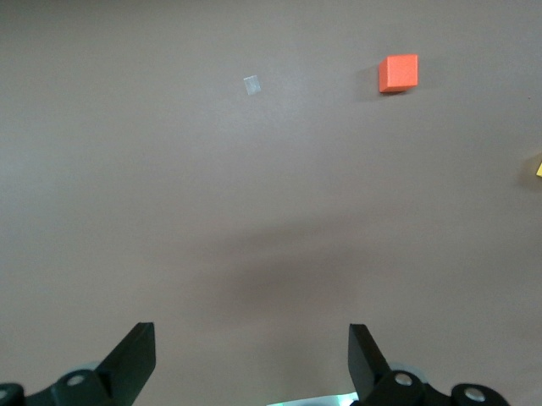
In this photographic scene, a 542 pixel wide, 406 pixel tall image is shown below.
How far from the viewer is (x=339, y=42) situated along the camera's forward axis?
1.846ft

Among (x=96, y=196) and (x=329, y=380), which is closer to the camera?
(x=96, y=196)

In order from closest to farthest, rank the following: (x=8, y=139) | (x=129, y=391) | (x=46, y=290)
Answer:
(x=129, y=391), (x=8, y=139), (x=46, y=290)

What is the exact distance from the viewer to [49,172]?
60.6 centimetres

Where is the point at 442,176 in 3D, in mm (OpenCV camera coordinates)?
(312, -56, 603)

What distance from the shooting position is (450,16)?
0.554 metres

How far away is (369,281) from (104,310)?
532 mm

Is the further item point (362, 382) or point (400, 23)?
point (400, 23)

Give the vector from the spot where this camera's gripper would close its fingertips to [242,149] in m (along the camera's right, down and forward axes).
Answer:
(-0.046, -0.166, 0.432)

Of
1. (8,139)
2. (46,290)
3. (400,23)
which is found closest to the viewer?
(400,23)

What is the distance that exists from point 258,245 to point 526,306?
547mm

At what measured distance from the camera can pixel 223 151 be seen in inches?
23.52

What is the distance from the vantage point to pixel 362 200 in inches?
24.10

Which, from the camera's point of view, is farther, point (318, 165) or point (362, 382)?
point (318, 165)

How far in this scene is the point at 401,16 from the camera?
0.554 metres

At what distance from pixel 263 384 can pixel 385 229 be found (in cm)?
40.8

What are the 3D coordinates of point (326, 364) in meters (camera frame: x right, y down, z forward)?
(0.109, 0.327, 0.673)

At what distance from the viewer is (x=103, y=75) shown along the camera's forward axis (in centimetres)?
57.5

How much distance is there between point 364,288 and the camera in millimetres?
643

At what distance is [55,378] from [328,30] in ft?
2.856

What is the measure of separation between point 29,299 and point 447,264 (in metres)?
0.831

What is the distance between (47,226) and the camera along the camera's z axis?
624mm

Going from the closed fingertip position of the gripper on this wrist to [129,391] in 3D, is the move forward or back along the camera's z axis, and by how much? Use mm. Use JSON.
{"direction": "back", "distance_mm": 38}

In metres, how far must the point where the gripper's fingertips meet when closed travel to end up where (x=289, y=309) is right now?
0.510

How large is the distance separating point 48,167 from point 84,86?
0.542 feet

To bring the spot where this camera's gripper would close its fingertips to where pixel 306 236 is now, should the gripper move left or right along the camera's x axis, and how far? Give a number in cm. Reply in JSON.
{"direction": "right", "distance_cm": 7.2}

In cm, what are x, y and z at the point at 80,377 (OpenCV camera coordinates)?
(-6.3, 5.6, 10.5)
